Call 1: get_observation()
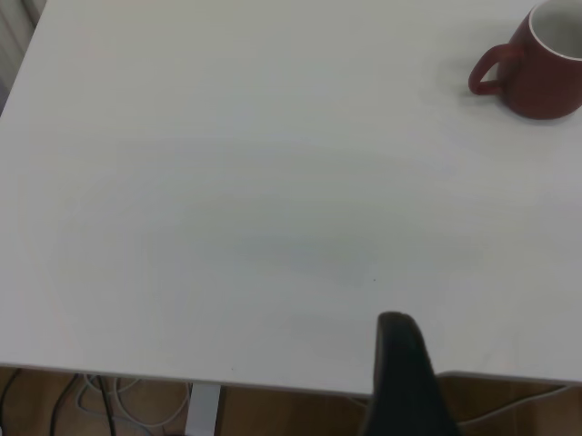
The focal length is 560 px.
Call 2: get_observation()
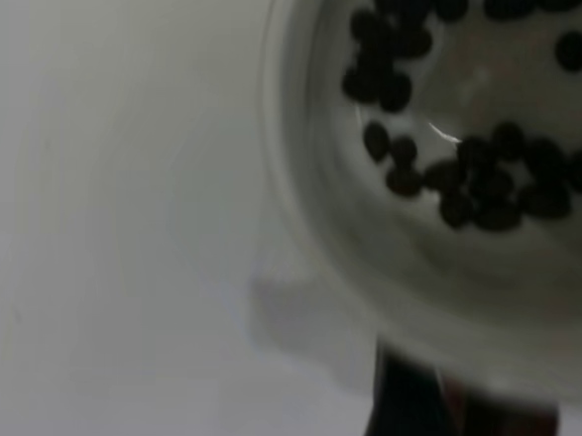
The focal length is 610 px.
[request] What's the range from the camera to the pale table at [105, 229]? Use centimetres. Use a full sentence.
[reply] Seen from the camera, the pale table at [105, 229] lies at a depth of 21.5cm.
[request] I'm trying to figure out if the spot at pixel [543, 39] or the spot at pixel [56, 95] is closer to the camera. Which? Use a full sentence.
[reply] Between the spot at pixel [543, 39] and the spot at pixel [56, 95], the one that comes first in depth is the spot at pixel [543, 39].
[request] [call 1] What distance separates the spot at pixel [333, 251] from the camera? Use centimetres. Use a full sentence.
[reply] Looking through the camera, the spot at pixel [333, 251] is about 50.7cm away.
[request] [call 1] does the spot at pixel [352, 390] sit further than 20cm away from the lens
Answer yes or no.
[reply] yes
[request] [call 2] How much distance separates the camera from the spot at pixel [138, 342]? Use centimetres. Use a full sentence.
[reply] Looking through the camera, the spot at pixel [138, 342] is about 22.4cm away.
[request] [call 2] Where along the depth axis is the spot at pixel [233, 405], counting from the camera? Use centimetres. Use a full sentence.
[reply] The estimated depth of the spot at pixel [233, 405] from the camera is 22.1cm.
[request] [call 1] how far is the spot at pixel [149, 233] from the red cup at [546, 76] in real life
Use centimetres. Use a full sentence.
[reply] Measured in 3D, the distance from the red cup at [546, 76] to the spot at pixel [149, 233] is 39.0cm.
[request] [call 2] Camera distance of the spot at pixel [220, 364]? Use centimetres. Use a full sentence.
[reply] The distance between the lens and the spot at pixel [220, 364] is 21.8cm.
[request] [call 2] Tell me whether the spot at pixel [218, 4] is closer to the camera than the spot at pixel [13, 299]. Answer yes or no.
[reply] yes
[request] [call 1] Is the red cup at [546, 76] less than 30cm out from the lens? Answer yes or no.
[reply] no
